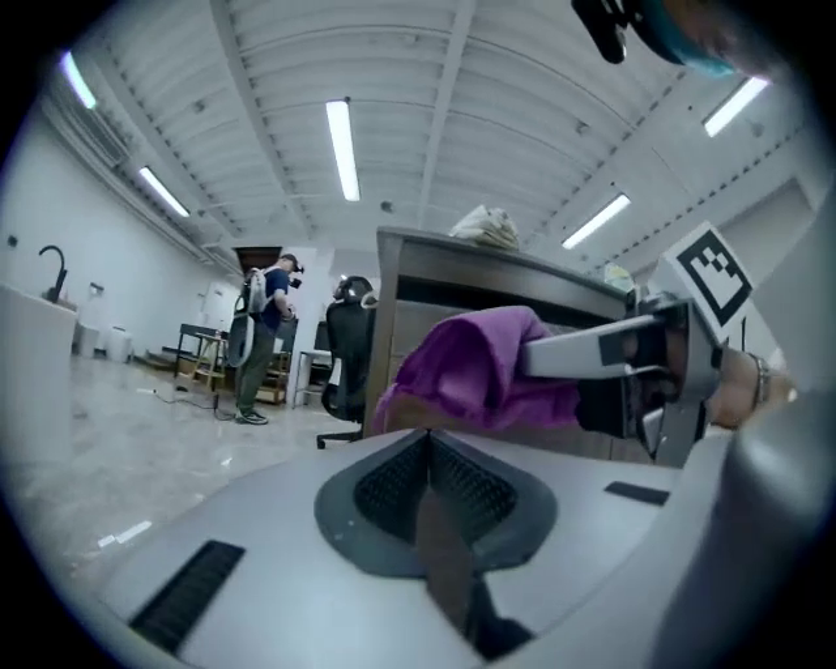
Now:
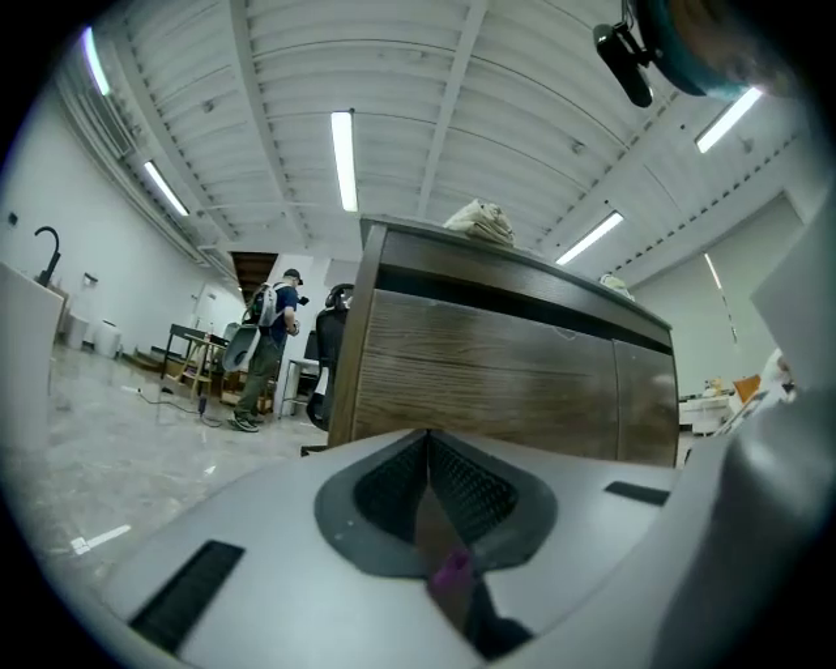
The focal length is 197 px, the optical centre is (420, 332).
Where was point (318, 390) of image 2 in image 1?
[331, 380]
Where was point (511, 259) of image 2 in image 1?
[518, 263]
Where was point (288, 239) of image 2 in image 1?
[291, 232]
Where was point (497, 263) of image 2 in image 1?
[505, 268]
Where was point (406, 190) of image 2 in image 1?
[408, 176]
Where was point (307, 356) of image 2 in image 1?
[317, 346]
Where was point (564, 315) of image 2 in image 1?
[570, 315]
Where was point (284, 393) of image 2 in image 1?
[296, 384]
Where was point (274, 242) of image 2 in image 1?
[278, 235]
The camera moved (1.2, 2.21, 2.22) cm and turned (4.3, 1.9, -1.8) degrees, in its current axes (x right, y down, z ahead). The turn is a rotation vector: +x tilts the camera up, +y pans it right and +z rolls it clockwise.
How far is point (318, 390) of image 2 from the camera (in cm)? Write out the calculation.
Same point in image 1: (331, 380)
Lens distortion: too large to triangulate
Estimated depth ≈ 101.2 cm
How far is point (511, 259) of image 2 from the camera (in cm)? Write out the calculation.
Same point in image 1: (518, 263)
Lens distortion: too large to triangulate
Estimated depth ≈ 23.2 cm
